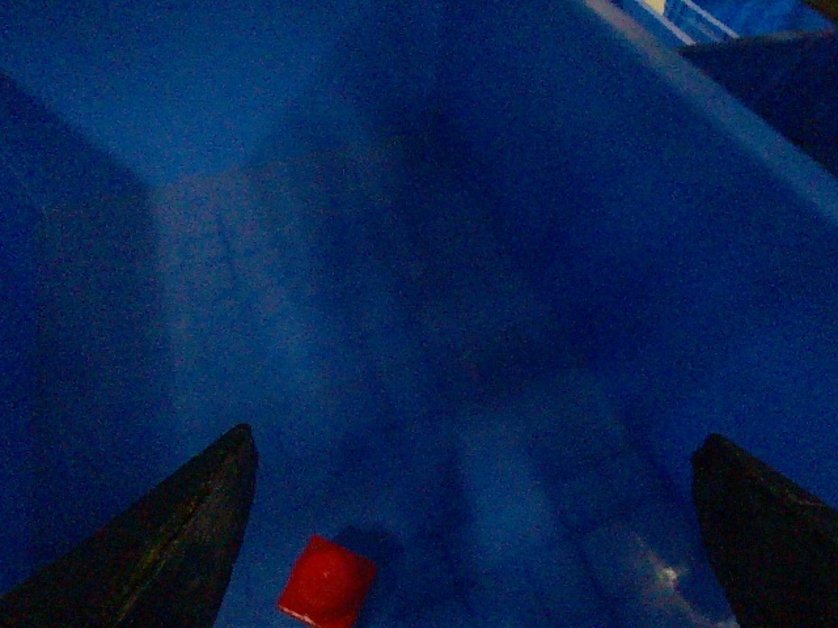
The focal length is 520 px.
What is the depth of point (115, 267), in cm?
35.0
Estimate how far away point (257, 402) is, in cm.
30.0
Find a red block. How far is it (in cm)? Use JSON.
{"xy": [329, 580], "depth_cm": 20.1}
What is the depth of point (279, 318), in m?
0.336
